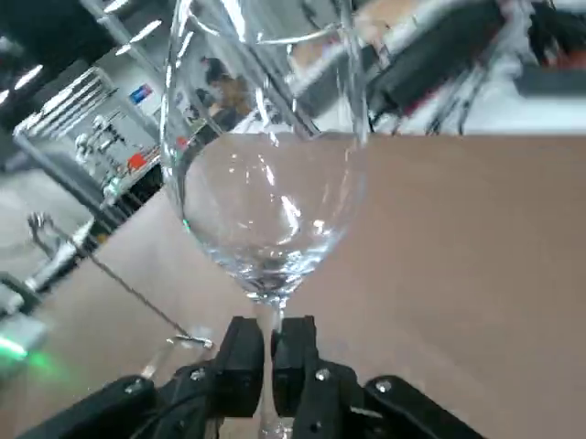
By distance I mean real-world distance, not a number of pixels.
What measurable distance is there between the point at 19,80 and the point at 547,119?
18.839 ft

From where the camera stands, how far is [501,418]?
0.677ft

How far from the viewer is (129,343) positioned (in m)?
0.642

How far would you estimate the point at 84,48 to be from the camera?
4.653 metres

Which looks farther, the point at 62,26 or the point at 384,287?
the point at 62,26

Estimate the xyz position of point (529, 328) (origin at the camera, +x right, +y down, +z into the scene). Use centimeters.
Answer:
(15.4, 7.0, 23.1)

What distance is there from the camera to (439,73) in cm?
58.9

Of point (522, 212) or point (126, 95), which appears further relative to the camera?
point (126, 95)

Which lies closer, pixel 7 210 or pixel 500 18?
pixel 500 18

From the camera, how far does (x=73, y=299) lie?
1265mm

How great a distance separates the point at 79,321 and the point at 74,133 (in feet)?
16.049

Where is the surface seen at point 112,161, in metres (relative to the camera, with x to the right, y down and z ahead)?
(-2.709, -0.915, 5.192)

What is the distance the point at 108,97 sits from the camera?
5018 millimetres

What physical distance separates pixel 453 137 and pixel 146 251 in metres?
0.916

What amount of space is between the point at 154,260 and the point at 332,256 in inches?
26.37

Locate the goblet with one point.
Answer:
[260, 192]

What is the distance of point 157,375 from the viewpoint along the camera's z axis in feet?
1.610

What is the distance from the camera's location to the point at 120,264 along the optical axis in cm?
117.4
